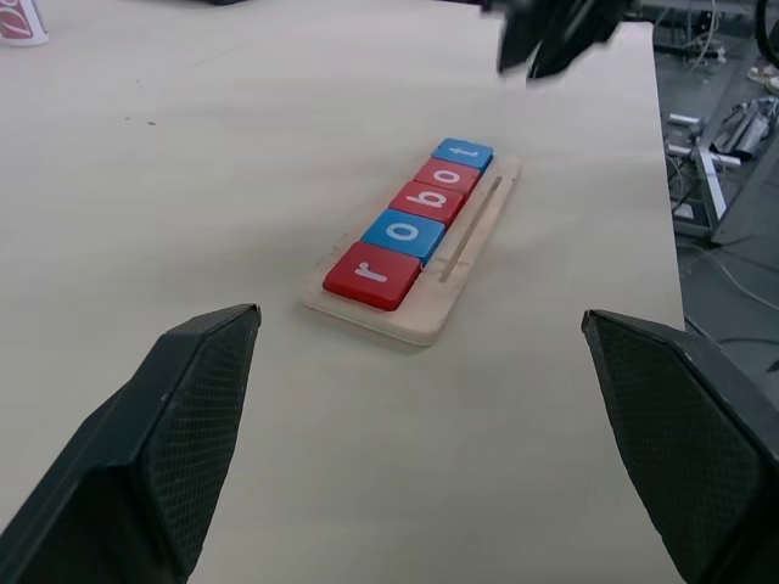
Query: Does the block at (374, 276) measure less than 3 inches from side to side? Yes or no?
Result: yes
Query: Tell me the distance from the viewpoint to the block at (374, 276).
Result: The block at (374, 276) sits about 7.9 inches away.
